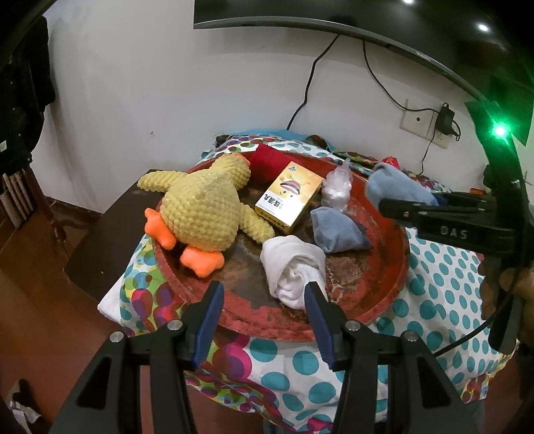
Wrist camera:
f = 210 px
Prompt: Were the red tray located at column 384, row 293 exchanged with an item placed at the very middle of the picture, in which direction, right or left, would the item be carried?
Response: right

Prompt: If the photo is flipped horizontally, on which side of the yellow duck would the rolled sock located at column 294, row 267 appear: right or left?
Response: left

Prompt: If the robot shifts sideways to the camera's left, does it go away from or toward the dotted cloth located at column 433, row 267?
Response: away from

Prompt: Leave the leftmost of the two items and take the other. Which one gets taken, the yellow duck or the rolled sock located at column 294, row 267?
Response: the rolled sock

